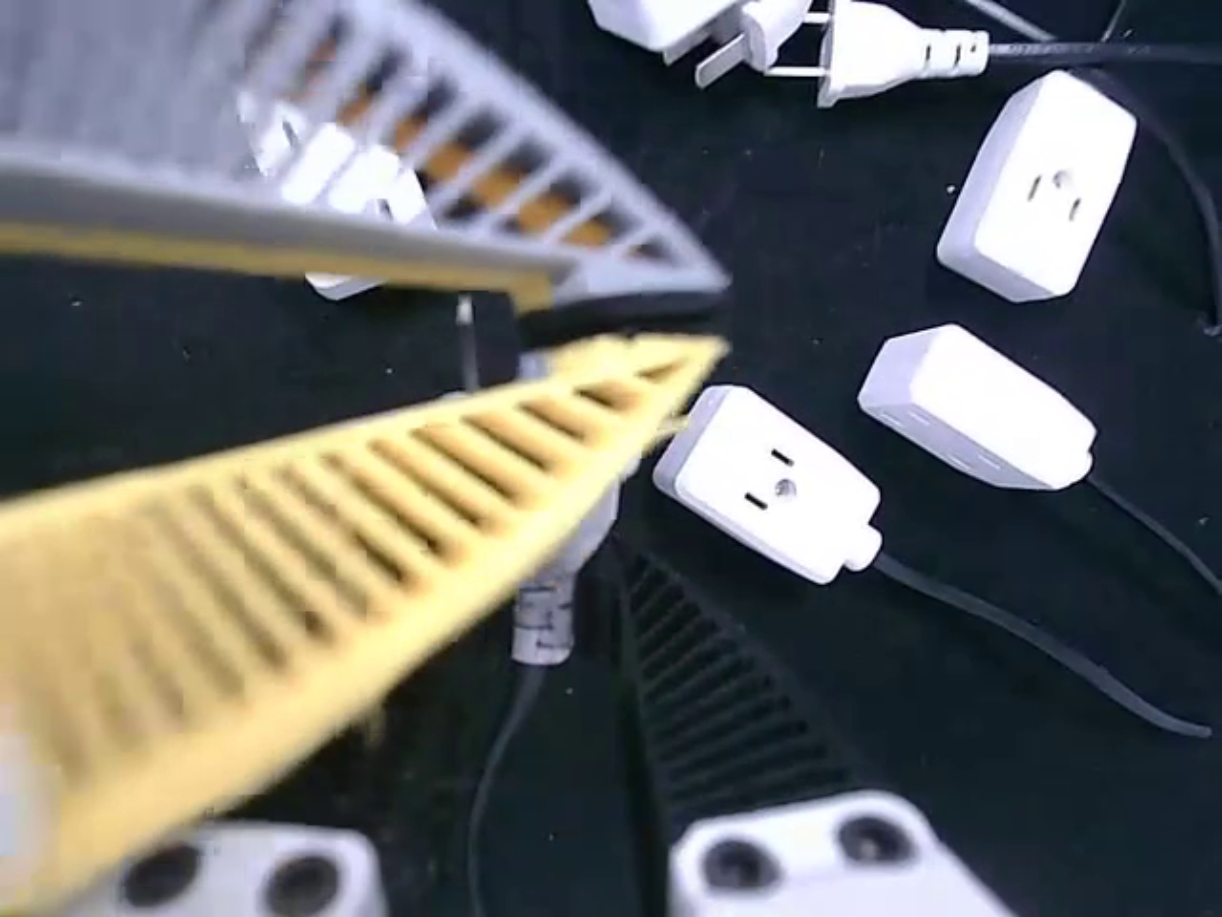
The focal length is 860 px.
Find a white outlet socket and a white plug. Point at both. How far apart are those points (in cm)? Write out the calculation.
White outlet socket: pixel (776, 478), depth ≈ 20.1 cm
White plug: pixel (548, 585), depth ≈ 12.0 cm
Gap in the image plane ≈ 4.9 cm
Depth gap = 20.1 - 12.0 = 8.1 cm
Distance = sqrt(gap in the image plane^2 + depth gap^2) = sqrt(4.9^2 + 8.1^2) = 9.5 cm
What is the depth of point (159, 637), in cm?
4.9
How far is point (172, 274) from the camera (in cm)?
19.4
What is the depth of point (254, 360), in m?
0.20
